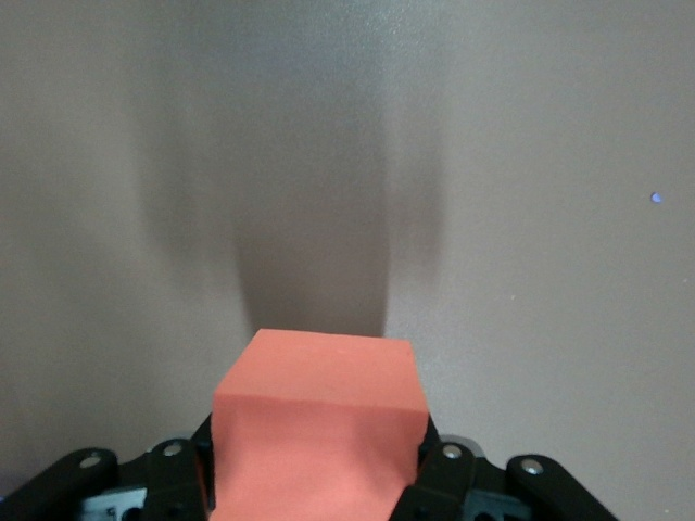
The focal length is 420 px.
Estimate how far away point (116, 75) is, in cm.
19.5
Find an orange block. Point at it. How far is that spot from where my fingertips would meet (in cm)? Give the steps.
Where the fingertips would meet: at (324, 424), depth ~ 16.4 cm
Orange block: at (319, 415), depth ~ 11.8 cm
Forward = object depth - fingertip depth = 11.8 - 16.4 = -4.6 cm
Right of the fingertips ~ 0.2 cm
Down from the fingertips ~ -2.0 cm
Distance = sqrt(forward**2 + right**2 + down**2) = sqrt((-4.6)**2 + 0.2**2 + (-2.0)**2) = 5.0 cm
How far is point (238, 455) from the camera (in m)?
0.120
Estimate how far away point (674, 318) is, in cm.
21.4
